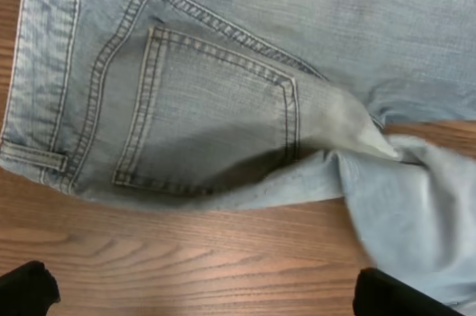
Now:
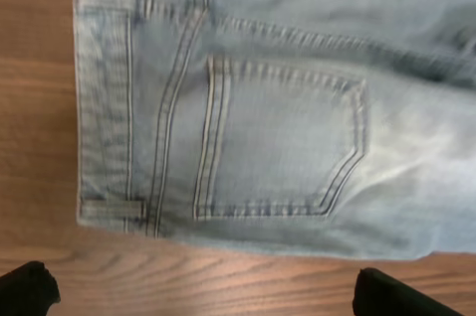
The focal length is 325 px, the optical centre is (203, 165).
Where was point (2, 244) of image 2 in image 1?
out of view
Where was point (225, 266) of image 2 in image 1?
[216, 257]
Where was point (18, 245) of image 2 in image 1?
[14, 226]
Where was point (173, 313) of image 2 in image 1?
[163, 300]
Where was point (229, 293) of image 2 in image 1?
[218, 283]
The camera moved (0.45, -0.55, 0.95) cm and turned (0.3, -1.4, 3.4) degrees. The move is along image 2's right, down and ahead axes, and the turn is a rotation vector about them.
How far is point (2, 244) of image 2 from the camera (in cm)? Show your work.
In image 1: out of view, so can't triangulate
Estimated depth ≈ 28.7 cm
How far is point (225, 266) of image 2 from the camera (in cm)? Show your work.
In image 1: (216, 257)
Lens distortion: small
Without the rotation = (216, 257) rotated by (-0.3, 1.4, -3.4) degrees = (229, 258)
Parallax in y = 258 - 266 = -8 px, too small to triangulate
Estimated depth ≈ 30.3 cm
